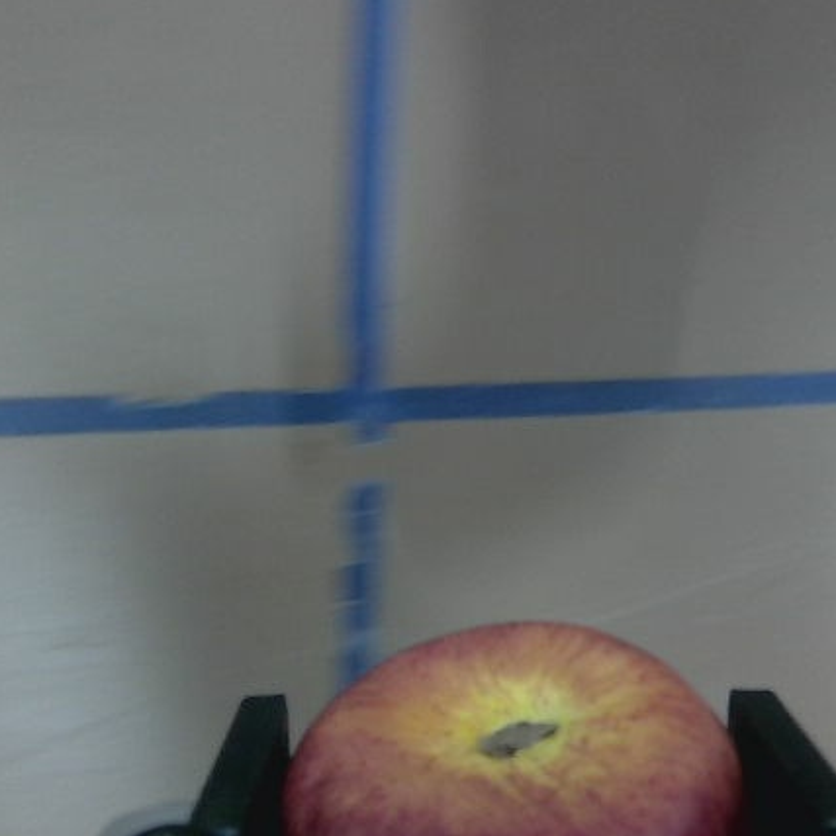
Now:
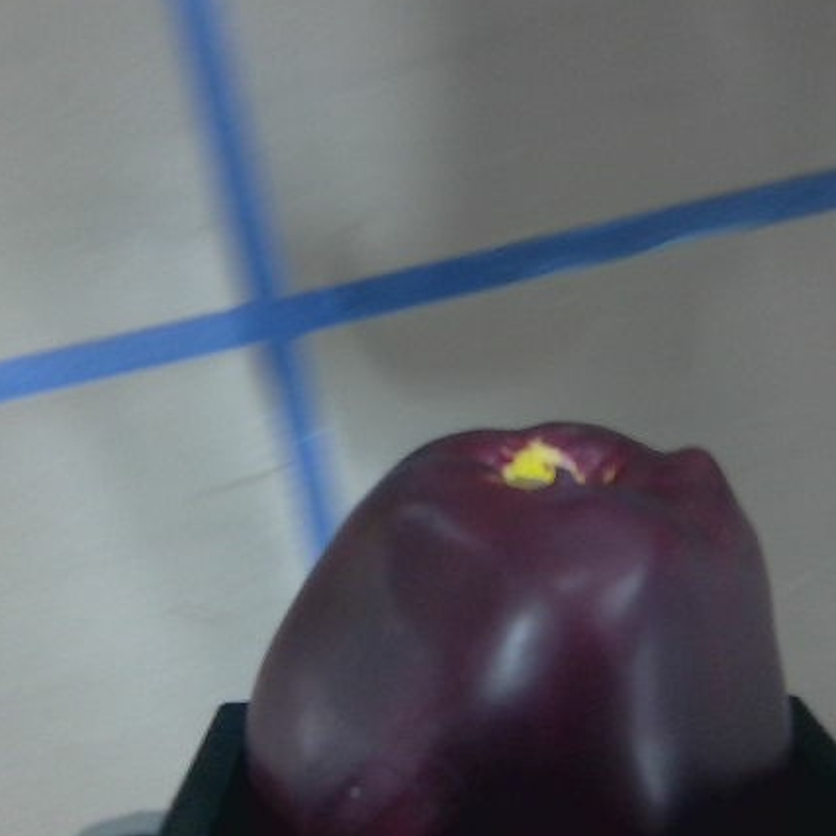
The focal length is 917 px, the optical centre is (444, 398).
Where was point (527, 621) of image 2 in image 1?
out of view
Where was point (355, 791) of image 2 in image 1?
out of view
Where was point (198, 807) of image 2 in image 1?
on the gripper
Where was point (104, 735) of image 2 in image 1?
out of view
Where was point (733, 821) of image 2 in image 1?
out of view
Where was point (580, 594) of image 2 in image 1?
out of view
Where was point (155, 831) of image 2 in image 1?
on the gripper
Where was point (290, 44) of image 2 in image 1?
out of view
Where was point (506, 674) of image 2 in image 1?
out of view
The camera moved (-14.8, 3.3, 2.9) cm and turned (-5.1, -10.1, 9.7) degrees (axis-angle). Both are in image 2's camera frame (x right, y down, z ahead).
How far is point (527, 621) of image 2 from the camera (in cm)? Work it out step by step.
In image 1: out of view, so can't triangulate
Depth by eye ≈ 13.0 cm
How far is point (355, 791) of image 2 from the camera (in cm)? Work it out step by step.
In image 1: out of view, so can't triangulate
Depth by eye ≈ 12.6 cm
